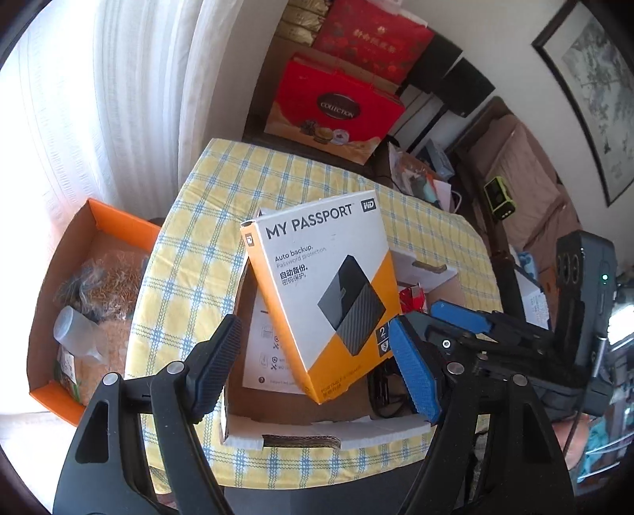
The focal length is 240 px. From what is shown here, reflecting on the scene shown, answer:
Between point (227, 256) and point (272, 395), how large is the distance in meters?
0.140

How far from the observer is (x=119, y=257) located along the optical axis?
0.296 meters

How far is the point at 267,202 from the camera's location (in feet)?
0.933

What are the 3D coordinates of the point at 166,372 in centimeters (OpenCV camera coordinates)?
(-4.8, 3.8, 6.3)

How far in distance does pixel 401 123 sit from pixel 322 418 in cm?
115.7

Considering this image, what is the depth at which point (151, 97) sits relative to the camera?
21.8 cm

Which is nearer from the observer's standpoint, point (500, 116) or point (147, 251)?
point (147, 251)

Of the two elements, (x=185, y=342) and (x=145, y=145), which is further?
(x=145, y=145)

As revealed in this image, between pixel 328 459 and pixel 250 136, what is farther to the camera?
pixel 250 136

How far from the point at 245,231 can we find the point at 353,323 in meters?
0.100

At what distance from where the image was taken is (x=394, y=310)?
0.646 ft

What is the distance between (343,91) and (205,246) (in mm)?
517

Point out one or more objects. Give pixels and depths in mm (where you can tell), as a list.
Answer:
- paper sheet (270, 357): 199 mm
- red gift box (337, 111): 561 mm
- orange tray (95, 301)
- open cardboard box (317, 436): 139 mm

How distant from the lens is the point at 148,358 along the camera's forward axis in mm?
164

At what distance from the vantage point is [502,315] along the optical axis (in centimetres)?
17.1

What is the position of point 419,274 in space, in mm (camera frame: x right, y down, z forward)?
(125, 22, 274)

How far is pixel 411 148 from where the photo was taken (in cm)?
100.8

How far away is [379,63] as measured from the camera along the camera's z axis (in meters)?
0.497
